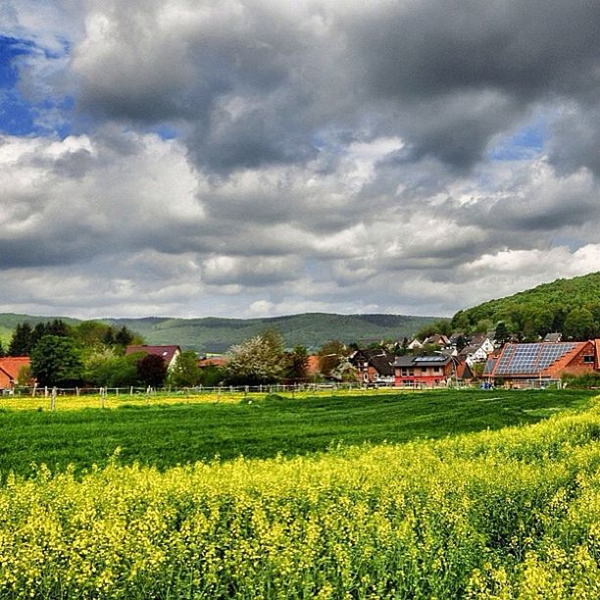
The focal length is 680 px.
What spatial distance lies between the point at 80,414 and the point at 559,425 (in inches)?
1096

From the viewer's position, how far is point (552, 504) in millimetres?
11438

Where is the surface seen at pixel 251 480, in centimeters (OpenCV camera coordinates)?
(-81, 303, 1140)

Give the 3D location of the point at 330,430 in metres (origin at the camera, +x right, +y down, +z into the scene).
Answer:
(1.45, 6.15, 31.97)

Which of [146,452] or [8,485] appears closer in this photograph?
[8,485]

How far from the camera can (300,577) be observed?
26.9 ft

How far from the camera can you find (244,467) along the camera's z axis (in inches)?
513

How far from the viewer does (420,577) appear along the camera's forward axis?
28.3 feet

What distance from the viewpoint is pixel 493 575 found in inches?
278

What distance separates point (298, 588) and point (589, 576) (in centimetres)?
338

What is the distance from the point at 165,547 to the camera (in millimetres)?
8430

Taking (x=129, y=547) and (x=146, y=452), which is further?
(x=146, y=452)

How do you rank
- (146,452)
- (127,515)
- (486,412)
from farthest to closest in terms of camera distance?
(486,412) > (146,452) > (127,515)

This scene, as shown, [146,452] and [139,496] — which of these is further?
[146,452]

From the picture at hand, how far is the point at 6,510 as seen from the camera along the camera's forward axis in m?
9.67

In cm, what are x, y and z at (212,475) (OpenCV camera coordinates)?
(-158, 315, 1224)

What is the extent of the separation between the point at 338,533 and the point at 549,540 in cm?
300

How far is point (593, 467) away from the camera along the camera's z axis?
14.5 m

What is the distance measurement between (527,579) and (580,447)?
1167 centimetres

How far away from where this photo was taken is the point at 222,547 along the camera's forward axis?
884cm

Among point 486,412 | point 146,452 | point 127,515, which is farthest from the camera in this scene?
point 486,412

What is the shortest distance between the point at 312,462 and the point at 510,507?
15.5 feet

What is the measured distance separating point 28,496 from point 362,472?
5659mm
